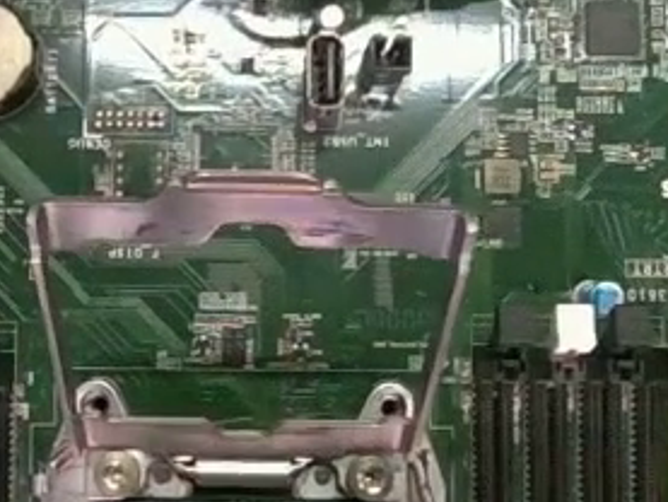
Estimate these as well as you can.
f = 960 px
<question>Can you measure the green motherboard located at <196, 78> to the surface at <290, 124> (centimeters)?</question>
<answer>Roughly 2.0 centimeters.</answer>
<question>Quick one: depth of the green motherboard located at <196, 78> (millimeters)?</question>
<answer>Roughly 186 millimeters.</answer>
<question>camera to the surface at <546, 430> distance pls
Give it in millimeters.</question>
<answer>Roughly 182 millimeters.</answer>
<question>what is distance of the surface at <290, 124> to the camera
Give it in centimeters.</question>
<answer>Roughly 18.7 centimeters.</answer>
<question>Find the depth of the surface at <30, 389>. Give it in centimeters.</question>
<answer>Roughly 17.5 centimeters.</answer>
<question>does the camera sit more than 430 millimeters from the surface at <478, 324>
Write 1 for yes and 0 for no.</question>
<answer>0</answer>
